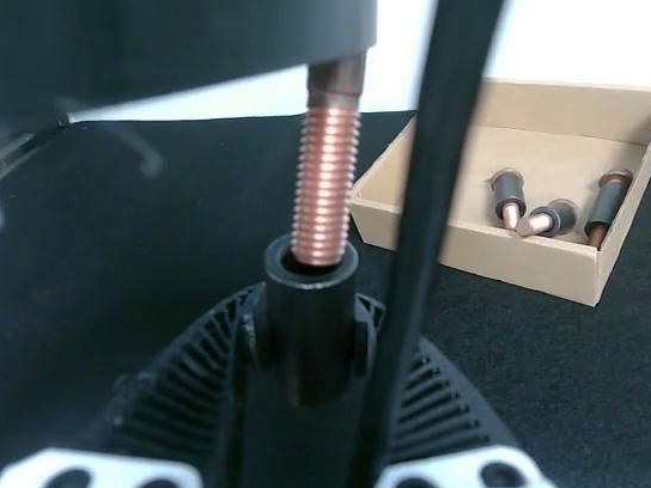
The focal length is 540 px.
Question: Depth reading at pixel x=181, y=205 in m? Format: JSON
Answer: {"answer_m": 0.456}

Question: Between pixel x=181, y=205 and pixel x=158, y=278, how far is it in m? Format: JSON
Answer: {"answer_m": 0.084}

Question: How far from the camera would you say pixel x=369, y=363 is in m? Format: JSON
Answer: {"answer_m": 0.117}

